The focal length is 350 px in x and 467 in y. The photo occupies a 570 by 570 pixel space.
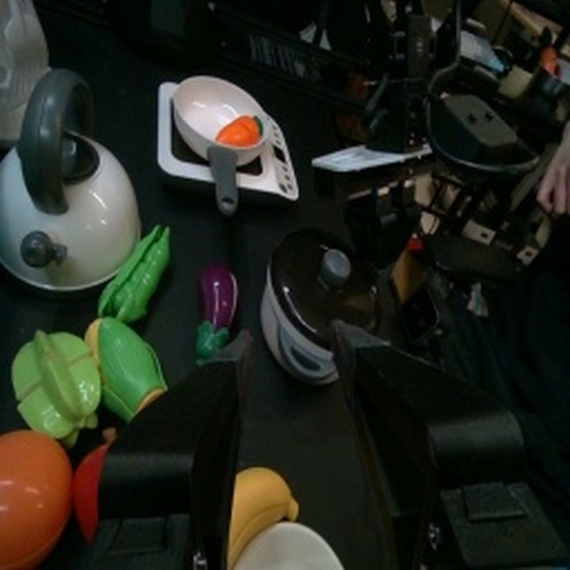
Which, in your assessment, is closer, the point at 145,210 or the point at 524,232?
the point at 145,210

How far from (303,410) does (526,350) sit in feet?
1.153

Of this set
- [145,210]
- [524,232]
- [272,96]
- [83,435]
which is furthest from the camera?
[524,232]

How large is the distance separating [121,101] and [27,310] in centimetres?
25.6

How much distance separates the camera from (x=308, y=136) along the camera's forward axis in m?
0.553

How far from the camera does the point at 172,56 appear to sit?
20.82 inches

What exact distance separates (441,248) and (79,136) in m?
0.560

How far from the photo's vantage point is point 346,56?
63.9 cm

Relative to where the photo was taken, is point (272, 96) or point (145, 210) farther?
point (272, 96)

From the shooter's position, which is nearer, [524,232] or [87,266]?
[87,266]

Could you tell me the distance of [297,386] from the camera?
32.5 cm

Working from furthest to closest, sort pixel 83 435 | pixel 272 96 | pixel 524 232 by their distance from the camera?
1. pixel 524 232
2. pixel 272 96
3. pixel 83 435

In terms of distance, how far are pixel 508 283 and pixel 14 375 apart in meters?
0.687

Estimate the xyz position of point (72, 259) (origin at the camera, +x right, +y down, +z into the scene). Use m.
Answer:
(-0.173, -0.017, 0.281)

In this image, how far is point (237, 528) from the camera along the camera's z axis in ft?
0.734

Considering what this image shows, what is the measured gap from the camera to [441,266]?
1.939 feet

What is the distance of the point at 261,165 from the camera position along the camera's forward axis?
41.4 cm

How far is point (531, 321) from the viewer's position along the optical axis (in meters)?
0.482

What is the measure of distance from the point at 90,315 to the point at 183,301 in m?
0.079

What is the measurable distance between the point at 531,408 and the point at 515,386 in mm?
29

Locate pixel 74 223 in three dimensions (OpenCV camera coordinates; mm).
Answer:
(-170, -39, 279)

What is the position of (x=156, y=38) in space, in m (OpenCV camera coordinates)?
(-0.193, -0.280, 0.518)

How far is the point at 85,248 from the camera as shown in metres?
0.286
